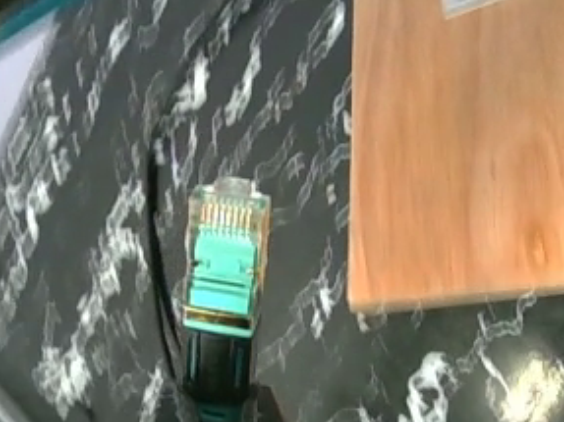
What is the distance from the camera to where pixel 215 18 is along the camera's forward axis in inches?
24.87

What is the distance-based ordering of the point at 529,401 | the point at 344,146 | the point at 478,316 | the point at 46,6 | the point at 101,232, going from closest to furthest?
1. the point at 46,6
2. the point at 529,401
3. the point at 478,316
4. the point at 344,146
5. the point at 101,232

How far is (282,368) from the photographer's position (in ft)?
1.629

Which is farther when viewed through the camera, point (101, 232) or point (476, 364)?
point (101, 232)

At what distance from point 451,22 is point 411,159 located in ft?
0.279

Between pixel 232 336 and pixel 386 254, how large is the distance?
0.340 metres

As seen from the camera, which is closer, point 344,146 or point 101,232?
point 344,146

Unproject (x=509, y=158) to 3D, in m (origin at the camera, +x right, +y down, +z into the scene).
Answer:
(0.122, -0.027, 0.428)

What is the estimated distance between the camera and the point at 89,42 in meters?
0.733

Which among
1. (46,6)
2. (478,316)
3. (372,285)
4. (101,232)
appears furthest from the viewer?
(101,232)

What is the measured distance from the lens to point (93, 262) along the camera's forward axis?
0.643 metres

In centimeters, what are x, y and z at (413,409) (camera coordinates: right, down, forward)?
(7.5, 11.3, 43.2)

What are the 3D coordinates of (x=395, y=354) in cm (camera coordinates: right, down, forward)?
(6.6, 8.4, 44.9)

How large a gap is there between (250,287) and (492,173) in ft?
1.093

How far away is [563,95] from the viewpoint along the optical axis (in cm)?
42.0

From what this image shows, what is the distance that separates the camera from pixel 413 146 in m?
0.467

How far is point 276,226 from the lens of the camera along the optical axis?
532 mm

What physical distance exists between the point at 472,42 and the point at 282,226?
0.167 metres

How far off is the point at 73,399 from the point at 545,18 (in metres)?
0.442

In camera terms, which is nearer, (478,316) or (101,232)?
(478,316)

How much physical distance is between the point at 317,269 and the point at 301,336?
1.75 inches

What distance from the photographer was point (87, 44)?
0.735m

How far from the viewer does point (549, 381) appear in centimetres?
39.3
